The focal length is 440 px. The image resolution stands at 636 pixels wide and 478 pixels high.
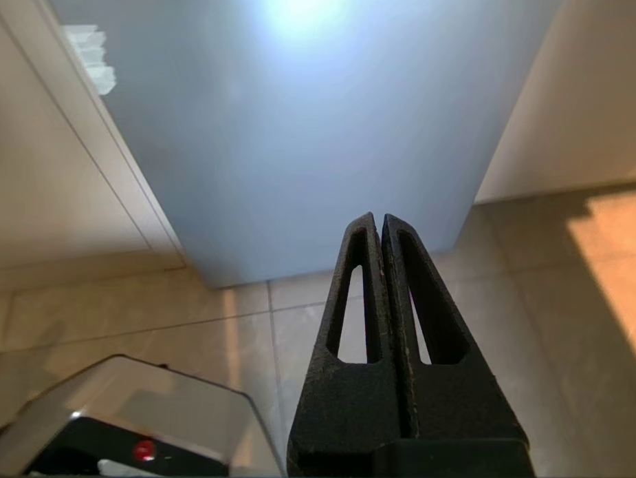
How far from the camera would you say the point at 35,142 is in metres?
0.731

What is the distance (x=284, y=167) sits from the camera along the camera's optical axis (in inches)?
28.92

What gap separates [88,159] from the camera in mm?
775

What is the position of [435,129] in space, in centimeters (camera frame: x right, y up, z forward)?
(19.2, 17.7, 71.3)

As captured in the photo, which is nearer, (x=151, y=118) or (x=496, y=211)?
(x=151, y=118)

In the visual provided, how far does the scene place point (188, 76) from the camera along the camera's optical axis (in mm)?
576

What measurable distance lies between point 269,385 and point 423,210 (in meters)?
0.489

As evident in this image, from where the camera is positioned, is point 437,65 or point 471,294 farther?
point 471,294

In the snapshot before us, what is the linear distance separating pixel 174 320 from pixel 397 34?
780 mm

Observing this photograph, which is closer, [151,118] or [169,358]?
[151,118]

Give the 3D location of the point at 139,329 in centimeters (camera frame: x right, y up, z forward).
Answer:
(-40.7, -20.7, 102.6)

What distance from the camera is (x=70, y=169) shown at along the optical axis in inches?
31.11

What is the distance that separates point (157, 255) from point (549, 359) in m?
0.903

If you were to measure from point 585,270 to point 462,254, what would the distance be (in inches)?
11.65

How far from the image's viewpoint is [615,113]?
2.734 feet

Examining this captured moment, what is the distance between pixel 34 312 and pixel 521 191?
1.181 metres

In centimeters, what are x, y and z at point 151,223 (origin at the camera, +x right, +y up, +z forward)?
(-34.6, 3.1, 94.2)

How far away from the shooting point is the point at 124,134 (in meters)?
0.641

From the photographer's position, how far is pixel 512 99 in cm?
68.2

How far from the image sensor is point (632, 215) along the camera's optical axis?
3.597 ft

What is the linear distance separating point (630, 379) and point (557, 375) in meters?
0.154
